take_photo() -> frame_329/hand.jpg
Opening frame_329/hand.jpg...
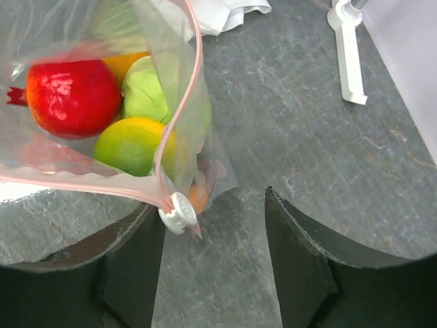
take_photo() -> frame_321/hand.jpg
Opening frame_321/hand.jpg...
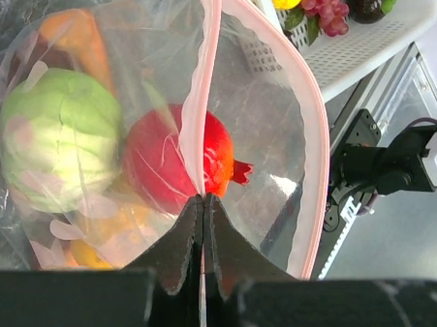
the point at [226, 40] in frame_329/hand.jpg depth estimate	0.476 m
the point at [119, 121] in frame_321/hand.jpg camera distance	0.251 m
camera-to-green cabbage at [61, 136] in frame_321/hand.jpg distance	0.226 m
